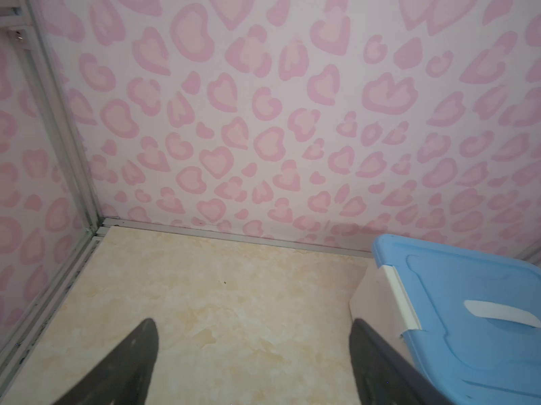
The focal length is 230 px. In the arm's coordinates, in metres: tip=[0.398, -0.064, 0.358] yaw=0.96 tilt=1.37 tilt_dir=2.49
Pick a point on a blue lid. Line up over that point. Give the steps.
Blue lid: pixel (462, 316)
Going straight down, the gripper lands: below the image
Offset right in the image ≈ 0.338 m
Offset up in the image ≈ 0.112 m
Image right, in the arm's axes = (cos(yaw), sin(yaw)) = (cos(0.96), sin(0.96)) = (0.574, 0.819)
Image up, in the arm's axes = (-sin(yaw), cos(yaw)) = (-0.819, 0.574)
Move = offset right × image right + offset up × image up = 0.338 × (0.574, 0.819) + 0.112 × (-0.819, 0.574) = (0.102, 0.341) m
New position = tip + move = (0.398, -0.064) + (0.102, 0.341) = (0.500, 0.277) m
Distance to move = √(0.102² + 0.341²) = 0.356 m
Lined up already (within 0.02 m)? 0.356 ≥ 0.02, so no
